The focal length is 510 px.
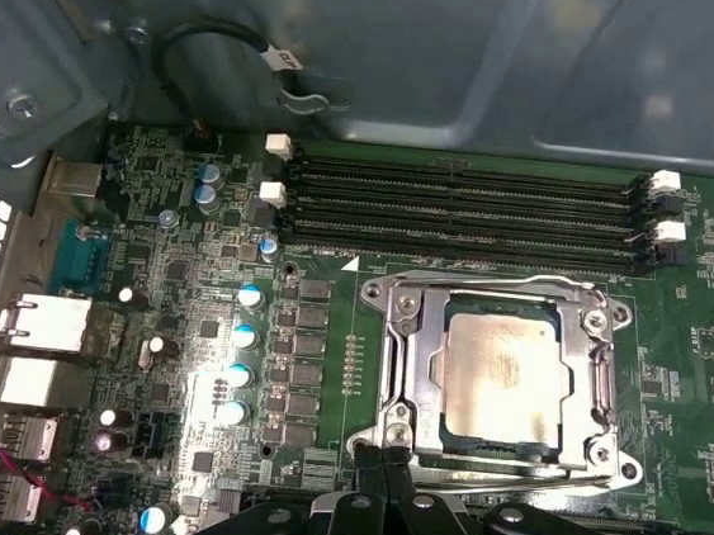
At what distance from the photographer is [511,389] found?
174mm

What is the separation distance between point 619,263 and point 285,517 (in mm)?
157

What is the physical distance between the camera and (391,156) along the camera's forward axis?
206 mm

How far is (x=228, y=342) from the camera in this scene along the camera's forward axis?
0.597 ft

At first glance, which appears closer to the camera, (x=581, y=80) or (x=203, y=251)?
(x=581, y=80)

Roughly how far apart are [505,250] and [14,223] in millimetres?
170

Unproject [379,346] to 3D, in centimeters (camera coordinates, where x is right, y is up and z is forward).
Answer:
(0.8, -2.9, 18.4)

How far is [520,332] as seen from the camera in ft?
0.590

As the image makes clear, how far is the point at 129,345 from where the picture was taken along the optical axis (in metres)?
0.180

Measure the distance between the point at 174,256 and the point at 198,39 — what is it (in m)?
0.078

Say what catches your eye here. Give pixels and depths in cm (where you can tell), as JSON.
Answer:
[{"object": "thin wire lever", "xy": [491, 280]}, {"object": "black cable", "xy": [212, 27]}, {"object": "grey case wall", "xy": [453, 53], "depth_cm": 16.2}, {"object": "silver cpu cover", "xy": [411, 346], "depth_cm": 17.9}]

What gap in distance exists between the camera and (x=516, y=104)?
181 millimetres

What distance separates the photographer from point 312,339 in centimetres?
17.7

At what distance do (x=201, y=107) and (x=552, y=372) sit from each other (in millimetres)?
163

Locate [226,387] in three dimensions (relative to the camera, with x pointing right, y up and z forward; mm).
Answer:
(-46, -43, 177)

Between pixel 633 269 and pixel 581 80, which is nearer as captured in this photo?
pixel 581 80

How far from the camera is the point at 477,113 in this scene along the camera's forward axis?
0.189 meters
